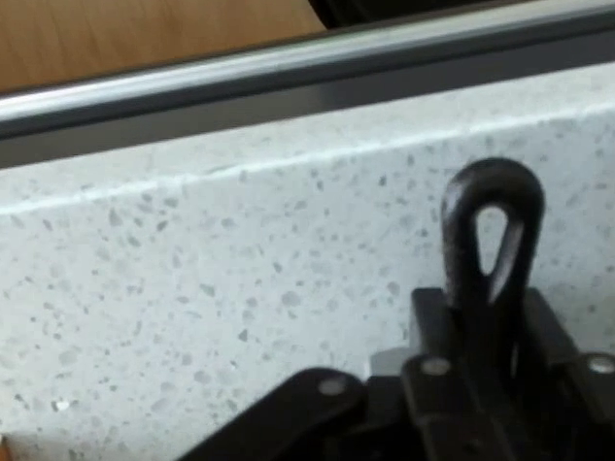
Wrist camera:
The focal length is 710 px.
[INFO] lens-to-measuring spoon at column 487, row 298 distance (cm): 14.9
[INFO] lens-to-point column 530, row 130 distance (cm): 15.6
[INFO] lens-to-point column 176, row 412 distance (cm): 18.8
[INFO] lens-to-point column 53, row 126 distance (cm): 24.0
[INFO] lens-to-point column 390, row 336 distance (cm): 17.7
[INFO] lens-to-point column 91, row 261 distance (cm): 17.2
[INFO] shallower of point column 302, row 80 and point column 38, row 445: point column 38, row 445
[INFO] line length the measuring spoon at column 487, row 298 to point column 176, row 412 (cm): 8.9
